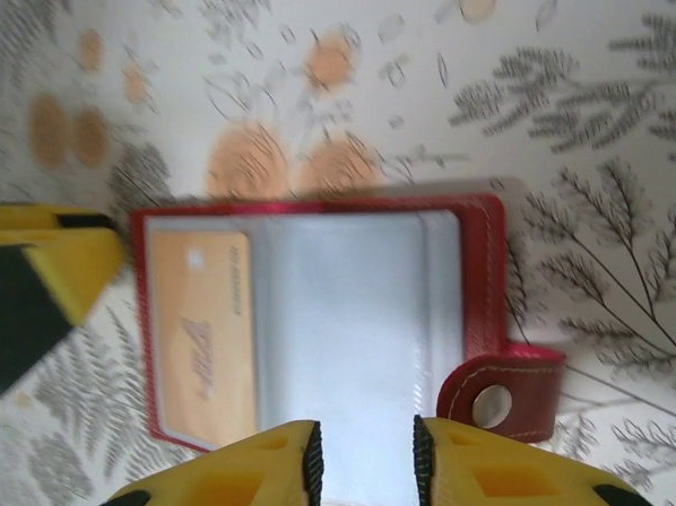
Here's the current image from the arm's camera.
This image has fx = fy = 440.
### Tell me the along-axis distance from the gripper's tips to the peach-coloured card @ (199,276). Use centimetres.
Around 8.6 cm forward.

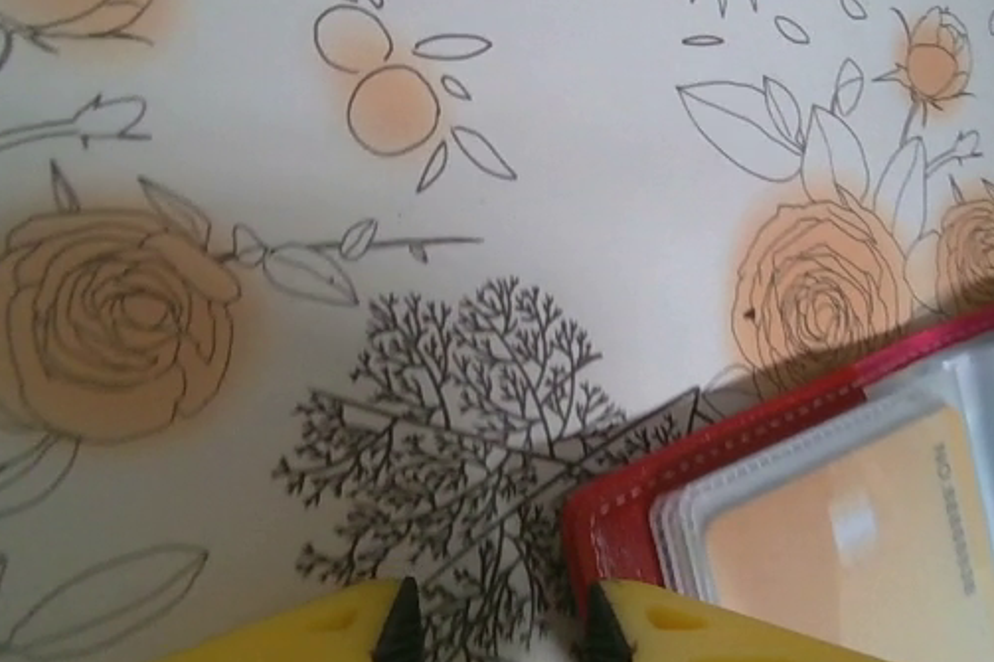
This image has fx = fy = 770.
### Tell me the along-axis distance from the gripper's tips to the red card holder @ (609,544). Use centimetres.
Around 0.9 cm forward.

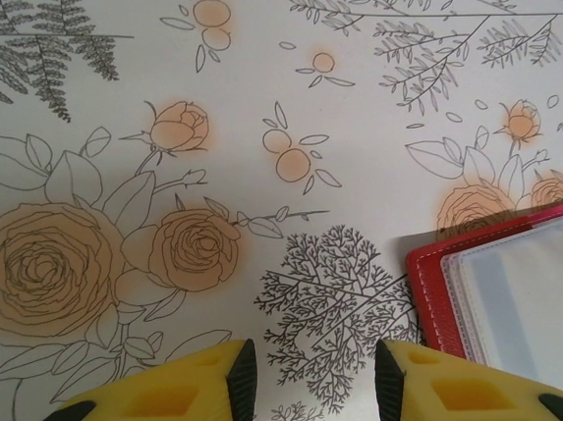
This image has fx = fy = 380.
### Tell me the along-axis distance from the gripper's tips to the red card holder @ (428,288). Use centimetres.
Around 3.8 cm forward.

